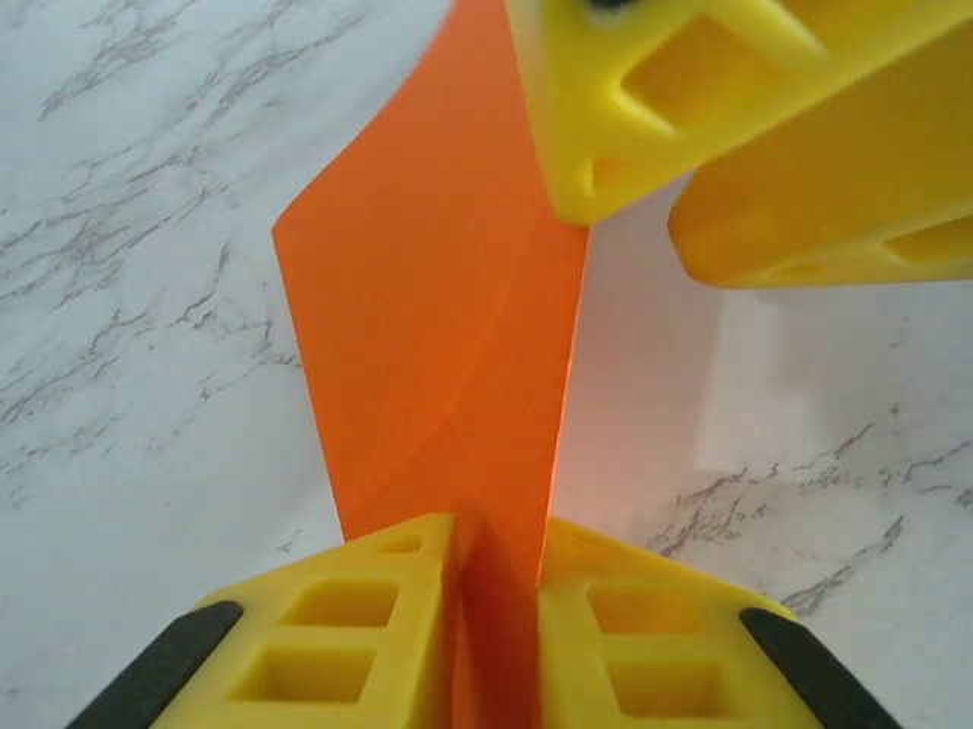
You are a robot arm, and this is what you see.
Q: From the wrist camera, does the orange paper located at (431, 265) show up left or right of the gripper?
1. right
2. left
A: 2.
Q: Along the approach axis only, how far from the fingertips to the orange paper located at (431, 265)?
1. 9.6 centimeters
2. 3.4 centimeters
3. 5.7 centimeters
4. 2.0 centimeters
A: 3.
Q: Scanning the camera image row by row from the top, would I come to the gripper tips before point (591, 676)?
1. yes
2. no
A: 1.
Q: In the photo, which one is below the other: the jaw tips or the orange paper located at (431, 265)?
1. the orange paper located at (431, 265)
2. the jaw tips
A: 2.
